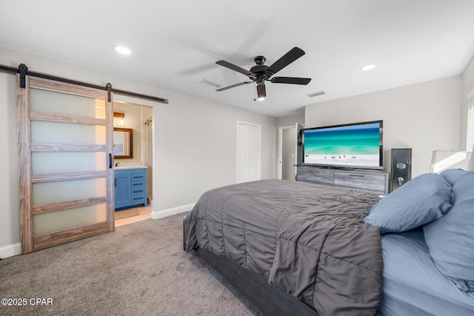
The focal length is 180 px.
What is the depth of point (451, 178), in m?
1.222
